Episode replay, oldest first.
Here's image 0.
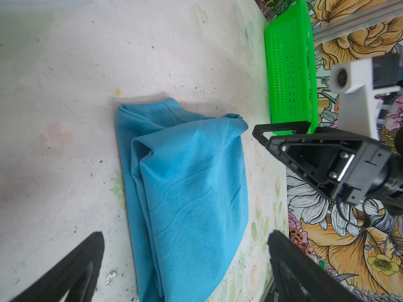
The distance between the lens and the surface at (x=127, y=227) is 15.4 cm.
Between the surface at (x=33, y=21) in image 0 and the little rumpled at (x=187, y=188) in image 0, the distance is 16.5 cm.
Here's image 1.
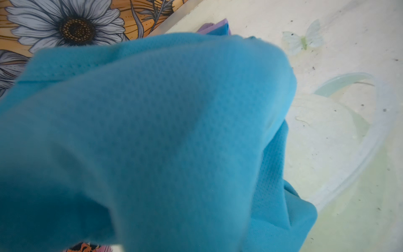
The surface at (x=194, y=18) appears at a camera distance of 21.2 cm.
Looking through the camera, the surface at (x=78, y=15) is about 18.4 cm away.
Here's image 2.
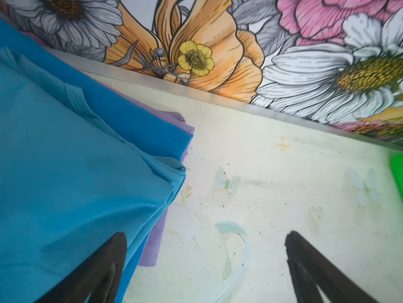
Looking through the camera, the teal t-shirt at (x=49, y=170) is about 13.5 cm away.
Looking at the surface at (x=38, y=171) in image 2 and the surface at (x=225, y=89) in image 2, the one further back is the surface at (x=225, y=89) in image 2.
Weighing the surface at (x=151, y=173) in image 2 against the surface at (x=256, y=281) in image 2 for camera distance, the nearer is the surface at (x=151, y=173) in image 2.
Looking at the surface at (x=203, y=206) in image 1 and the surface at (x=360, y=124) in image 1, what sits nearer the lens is the surface at (x=203, y=206) in image 1.
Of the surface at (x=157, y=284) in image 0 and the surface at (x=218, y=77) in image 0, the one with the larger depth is the surface at (x=218, y=77) in image 0.
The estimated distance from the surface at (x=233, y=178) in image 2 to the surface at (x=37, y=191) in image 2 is 22.8 cm.
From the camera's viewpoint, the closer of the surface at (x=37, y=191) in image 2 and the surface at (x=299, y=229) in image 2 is the surface at (x=37, y=191) in image 2.
